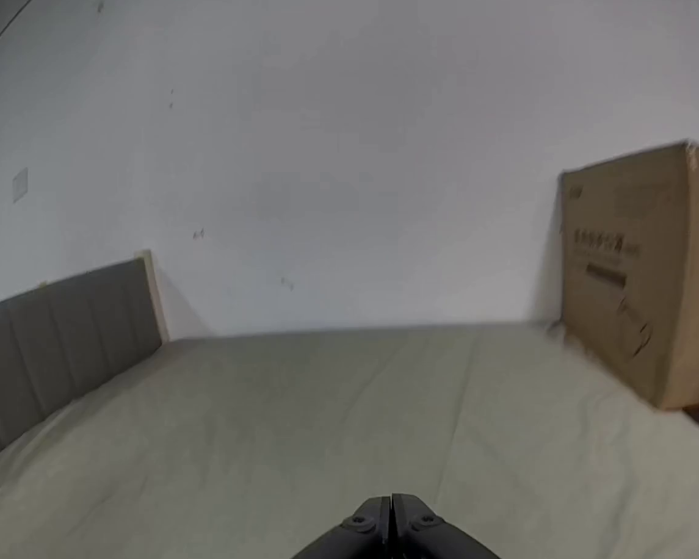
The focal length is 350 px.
1. What's the 3D distance the spot at column 418, row 60 to the spot at column 342, row 324?
A. 93 cm
B. 58 cm
A
2. Hey, which is nearer the camera, the spot at column 560, row 242 or the spot at column 194, row 246?
A. the spot at column 194, row 246
B. the spot at column 560, row 242
B
3. Now determine: the spot at column 511, row 201 or the spot at column 342, row 324, which is farther from the camera?
A. the spot at column 342, row 324
B. the spot at column 511, row 201
A
